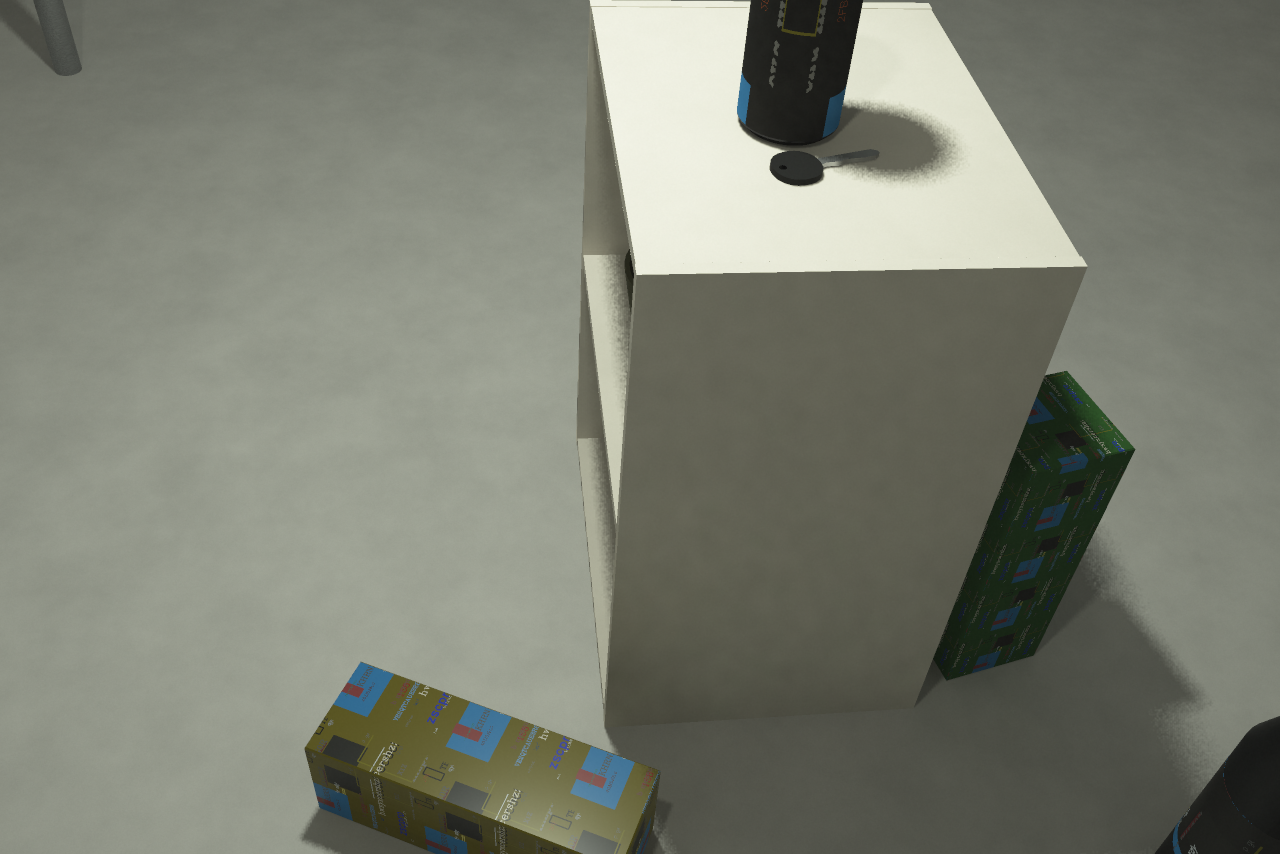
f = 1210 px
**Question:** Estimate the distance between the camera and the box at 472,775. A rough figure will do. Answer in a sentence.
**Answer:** The box at 472,775 sits about 68 cm away.

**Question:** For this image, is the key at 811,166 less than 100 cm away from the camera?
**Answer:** yes

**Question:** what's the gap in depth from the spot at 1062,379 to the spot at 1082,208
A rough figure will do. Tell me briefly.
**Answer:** 51 cm farther.

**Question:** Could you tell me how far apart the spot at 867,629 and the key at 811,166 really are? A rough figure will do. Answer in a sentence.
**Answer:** My estimate is 29 cm.

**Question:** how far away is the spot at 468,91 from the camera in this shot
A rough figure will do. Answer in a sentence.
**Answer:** The depth is 135 cm.

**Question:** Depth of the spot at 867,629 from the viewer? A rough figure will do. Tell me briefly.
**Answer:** Maybe 74 cm.

